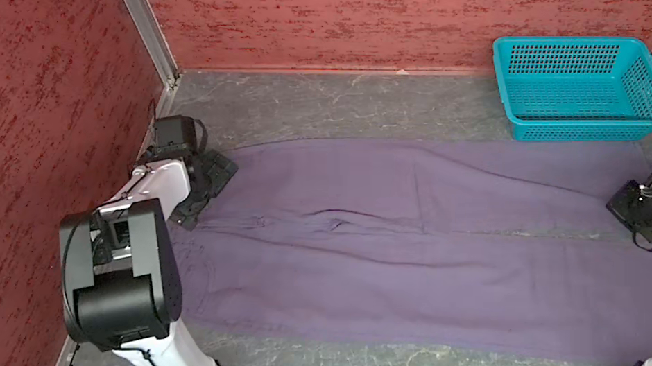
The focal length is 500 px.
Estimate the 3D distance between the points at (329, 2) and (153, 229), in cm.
71.4
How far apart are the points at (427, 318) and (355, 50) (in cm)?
64.6
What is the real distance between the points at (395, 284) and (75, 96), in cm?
66.7
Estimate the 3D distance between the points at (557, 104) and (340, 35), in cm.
53.4
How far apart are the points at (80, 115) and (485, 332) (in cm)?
81.7
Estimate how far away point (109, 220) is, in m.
0.522
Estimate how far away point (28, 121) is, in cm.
78.7
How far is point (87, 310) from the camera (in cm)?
47.4
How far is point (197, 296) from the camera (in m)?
0.876
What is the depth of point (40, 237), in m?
0.815
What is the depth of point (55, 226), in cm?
85.2
